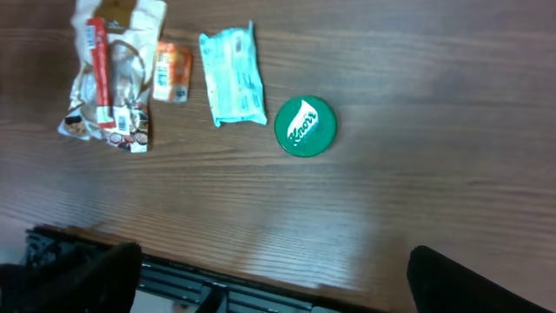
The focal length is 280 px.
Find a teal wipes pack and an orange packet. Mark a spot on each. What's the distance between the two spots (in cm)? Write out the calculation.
Teal wipes pack: at (228, 51), depth: about 36.5 cm
Orange packet: at (175, 56), depth: about 36.0 cm
Gap in the image plane: about 6.9 cm
Depth gap = 36.5 - 36.0 = 0.5 cm
Total distance = sqrt(gap in the image plane^2 + depth gap^2) = sqrt(6.9^2 + 0.5^2) = 6.9 cm
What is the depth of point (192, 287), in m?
0.460
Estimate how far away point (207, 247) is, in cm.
45.2
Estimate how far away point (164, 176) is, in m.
0.452
